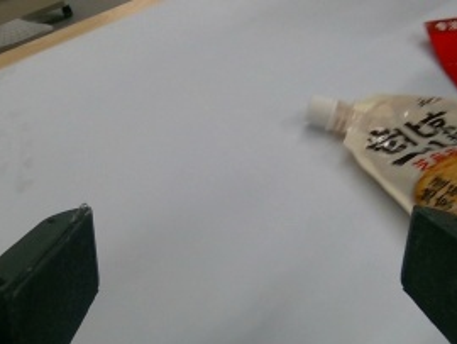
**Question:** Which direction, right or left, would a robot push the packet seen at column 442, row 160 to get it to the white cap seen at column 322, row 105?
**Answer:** left

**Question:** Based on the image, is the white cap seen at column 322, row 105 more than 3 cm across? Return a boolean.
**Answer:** false

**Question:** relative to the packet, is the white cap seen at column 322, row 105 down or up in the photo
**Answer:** up

